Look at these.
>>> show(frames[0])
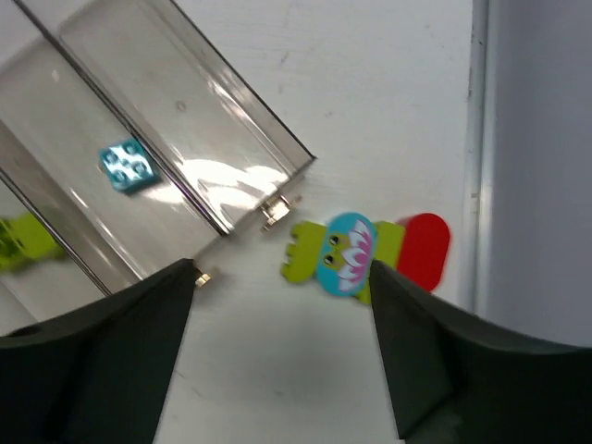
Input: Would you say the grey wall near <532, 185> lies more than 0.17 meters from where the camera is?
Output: yes
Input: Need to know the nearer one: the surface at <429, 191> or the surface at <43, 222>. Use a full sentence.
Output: Out of the surface at <429, 191> and the surface at <43, 222>, closest to the camera is the surface at <43, 222>.
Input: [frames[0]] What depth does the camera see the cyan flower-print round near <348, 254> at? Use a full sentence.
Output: The distance between the lens and the cyan flower-print round near <348, 254> is 0.271 meters.
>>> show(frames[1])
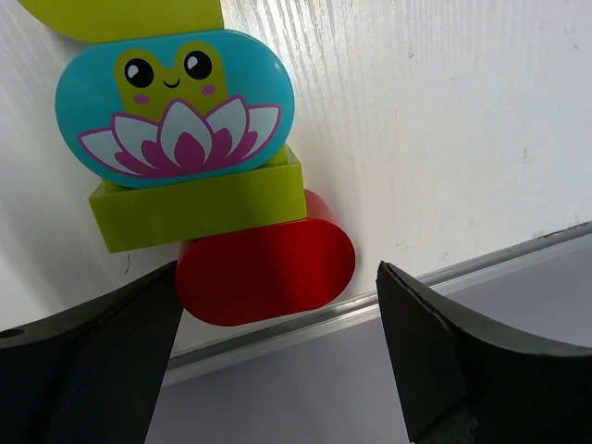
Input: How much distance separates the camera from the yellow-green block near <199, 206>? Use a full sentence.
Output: Judging by eye, the yellow-green block near <199, 206> is 0.112 meters from the camera.
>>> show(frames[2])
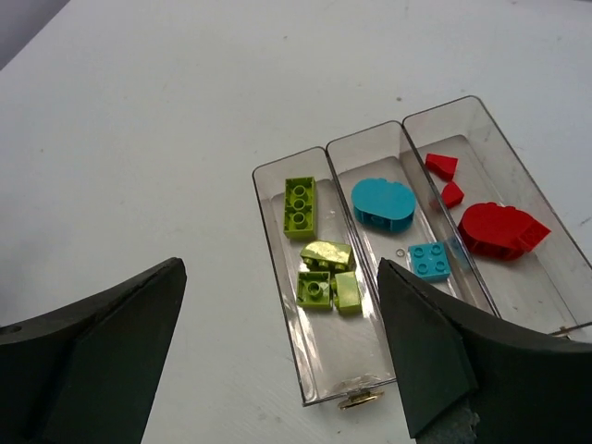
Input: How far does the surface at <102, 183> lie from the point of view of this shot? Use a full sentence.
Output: Looking through the camera, the surface at <102, 183> is about 0.496 meters away.
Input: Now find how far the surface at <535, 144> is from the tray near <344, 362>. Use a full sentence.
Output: A string stretched from the tray near <344, 362> to the surface at <535, 144> would measure 0.302 meters.
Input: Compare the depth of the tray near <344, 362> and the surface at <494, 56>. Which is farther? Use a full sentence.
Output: Between the surface at <494, 56> and the tray near <344, 362>, the one that lies farther from the camera is the surface at <494, 56>.
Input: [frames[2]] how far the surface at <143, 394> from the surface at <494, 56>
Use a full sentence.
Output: The direct distance between the surface at <143, 394> and the surface at <494, 56> works out to 0.508 meters.
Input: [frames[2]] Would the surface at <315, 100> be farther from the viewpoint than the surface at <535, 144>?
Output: yes
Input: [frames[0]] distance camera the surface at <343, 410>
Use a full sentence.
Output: The depth of the surface at <343, 410> is 0.297 meters.
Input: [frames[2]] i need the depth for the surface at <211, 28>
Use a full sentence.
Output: The distance between the lens and the surface at <211, 28> is 0.584 meters.
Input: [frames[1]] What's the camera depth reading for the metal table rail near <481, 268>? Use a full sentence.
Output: The depth at the metal table rail near <481, 268> is 0.202 meters.
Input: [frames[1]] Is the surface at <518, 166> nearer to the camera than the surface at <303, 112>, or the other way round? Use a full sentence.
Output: Of the two, the surface at <303, 112> and the surface at <518, 166>, the one nearest the camera is the surface at <303, 112>.
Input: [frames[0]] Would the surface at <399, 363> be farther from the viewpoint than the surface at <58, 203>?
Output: no
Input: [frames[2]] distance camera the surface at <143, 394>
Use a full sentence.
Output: The depth of the surface at <143, 394> is 0.113 meters.
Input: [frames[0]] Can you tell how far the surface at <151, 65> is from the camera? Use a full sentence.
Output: Measured from the camera, the surface at <151, 65> is 0.299 meters away.
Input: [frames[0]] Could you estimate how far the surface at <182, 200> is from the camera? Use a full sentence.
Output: From the lens, the surface at <182, 200> is about 0.295 meters away.
